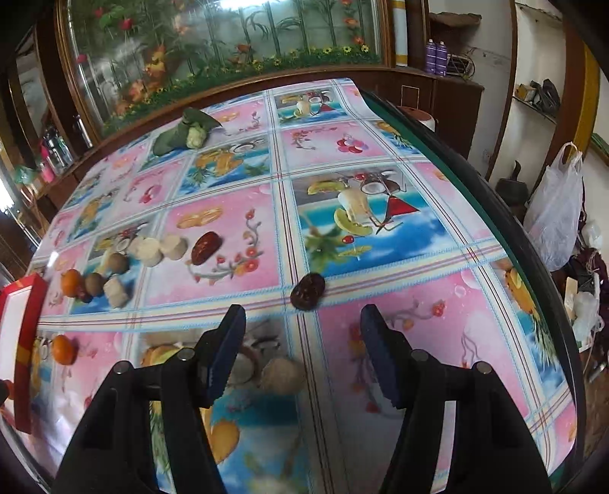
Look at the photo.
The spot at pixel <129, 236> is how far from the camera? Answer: Depth: 23.1 cm.
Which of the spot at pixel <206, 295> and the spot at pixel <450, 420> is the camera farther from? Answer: The spot at pixel <206, 295> is the farther one.
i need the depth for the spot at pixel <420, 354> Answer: About 7.4 cm from the camera.
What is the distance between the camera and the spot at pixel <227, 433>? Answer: Roughly 10.2 cm.
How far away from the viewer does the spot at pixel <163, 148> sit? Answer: 36.6 cm.
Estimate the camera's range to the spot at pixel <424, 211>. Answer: About 19.4 cm from the camera.
